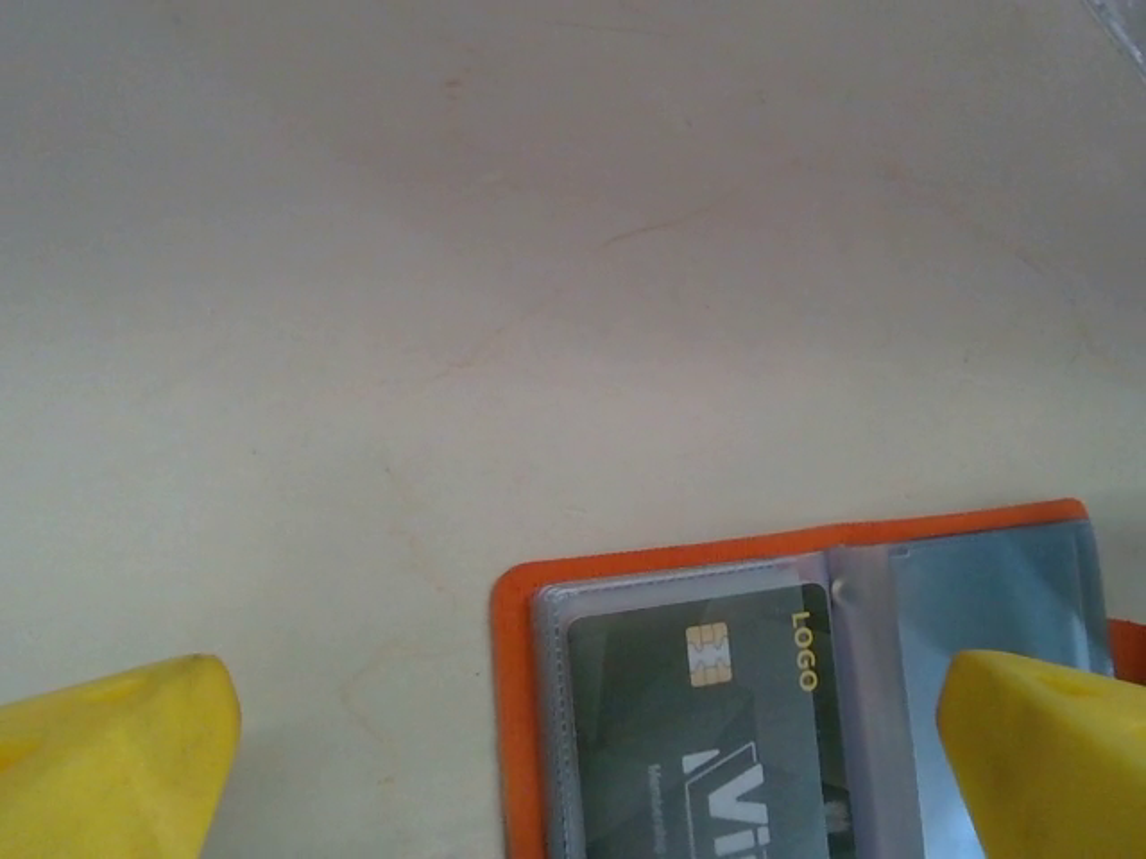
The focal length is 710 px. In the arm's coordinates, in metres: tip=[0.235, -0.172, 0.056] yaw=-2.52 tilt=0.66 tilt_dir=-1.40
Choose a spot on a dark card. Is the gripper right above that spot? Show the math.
Dark card: pixel (717, 734)
Going straight down, the gripper lands at: (514, 642)
Error right in the picture ≈ 0.036 m
Error up in the picture ≈ -0.017 m
Picture right, in the arm's axes = (cos(yaw), sin(yaw)) = (cos(-2.52), sin(-2.52)) = (-0.813, -0.582)
Picture up, in the arm's axes = (-sin(yaw), cos(yaw)) = (0.582, -0.813)
Move = error right * picture right + error up * picture up = 0.036 * (-0.813, -0.582) + (-0.017) * (0.582, -0.813) = (-0.039, -0.007) m
Goal = tip + move = (0.235, -0.172) + (-0.039, -0.007) = (0.196, -0.179) m
Length of the move = sqrt((-0.039)^2 + (-0.007)^2) = 0.040 m
Lined up (within 0.02 m)? 0.040 >= 0.02, so no
